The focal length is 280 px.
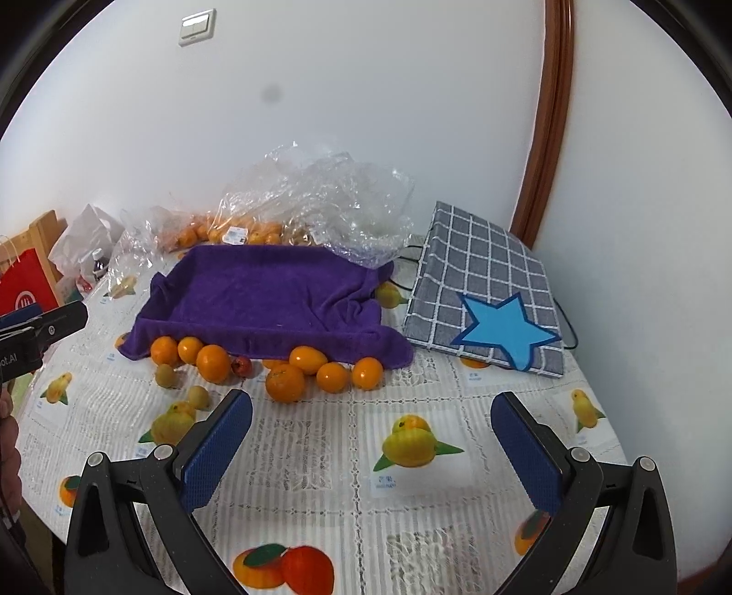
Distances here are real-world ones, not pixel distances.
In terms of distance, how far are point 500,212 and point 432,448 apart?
600 mm

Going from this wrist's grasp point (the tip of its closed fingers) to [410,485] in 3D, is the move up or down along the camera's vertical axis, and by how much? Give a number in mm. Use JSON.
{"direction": "down", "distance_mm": 118}

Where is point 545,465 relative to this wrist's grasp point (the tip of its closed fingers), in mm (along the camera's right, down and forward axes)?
(49, 8, -67)

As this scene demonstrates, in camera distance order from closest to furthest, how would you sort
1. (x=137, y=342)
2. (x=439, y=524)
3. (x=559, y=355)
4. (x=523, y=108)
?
(x=439, y=524) → (x=137, y=342) → (x=559, y=355) → (x=523, y=108)

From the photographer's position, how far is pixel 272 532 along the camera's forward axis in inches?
6.62

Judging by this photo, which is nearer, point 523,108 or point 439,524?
point 439,524

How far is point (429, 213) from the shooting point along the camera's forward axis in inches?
24.57

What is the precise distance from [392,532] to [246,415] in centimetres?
17.8

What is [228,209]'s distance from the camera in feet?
1.67

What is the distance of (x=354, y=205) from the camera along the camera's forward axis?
0.47 m

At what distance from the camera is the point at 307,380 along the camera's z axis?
0.986 feet

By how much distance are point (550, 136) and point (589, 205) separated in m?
0.20

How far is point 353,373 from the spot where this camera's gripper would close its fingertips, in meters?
0.17

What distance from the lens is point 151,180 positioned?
19.23 inches

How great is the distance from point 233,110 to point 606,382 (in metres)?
0.91

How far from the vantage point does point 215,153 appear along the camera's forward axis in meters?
0.49

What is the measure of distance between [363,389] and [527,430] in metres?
0.23

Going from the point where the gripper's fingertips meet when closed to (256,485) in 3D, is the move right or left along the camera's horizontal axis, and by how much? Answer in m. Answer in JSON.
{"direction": "left", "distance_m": 0.102}

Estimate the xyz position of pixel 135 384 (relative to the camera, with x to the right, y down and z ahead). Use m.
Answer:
(-0.292, 0.089, 0.248)

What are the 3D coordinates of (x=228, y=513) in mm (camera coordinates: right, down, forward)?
(-123, 172, 172)

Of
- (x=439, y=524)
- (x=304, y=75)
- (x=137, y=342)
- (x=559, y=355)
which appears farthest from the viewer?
(x=304, y=75)

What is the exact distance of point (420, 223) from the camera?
640 millimetres

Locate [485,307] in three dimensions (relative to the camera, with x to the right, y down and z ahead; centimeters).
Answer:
(17.1, -0.7, 40.0)

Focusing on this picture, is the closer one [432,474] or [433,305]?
[432,474]

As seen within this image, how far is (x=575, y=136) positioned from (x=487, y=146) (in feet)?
0.71

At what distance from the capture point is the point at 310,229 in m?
0.49

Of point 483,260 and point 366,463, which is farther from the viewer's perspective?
point 483,260
